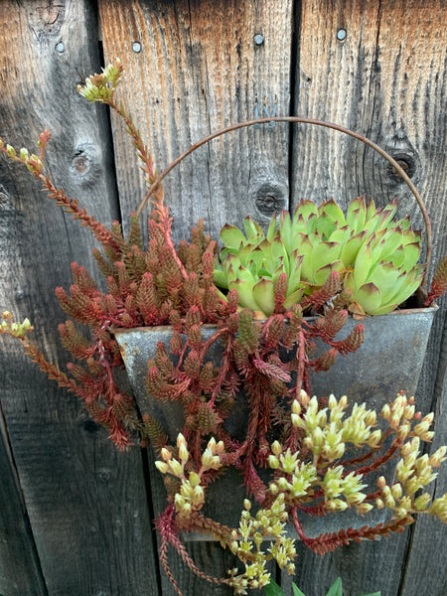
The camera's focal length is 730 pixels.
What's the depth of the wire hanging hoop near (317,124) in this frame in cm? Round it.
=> 56 cm
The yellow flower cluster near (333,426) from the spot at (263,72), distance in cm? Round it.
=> 31 cm
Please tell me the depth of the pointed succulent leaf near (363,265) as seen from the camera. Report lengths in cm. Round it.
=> 51 cm
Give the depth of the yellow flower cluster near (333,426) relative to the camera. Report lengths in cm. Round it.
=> 43 cm
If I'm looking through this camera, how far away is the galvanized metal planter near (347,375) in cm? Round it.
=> 52 cm
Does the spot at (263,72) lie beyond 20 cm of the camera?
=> Yes
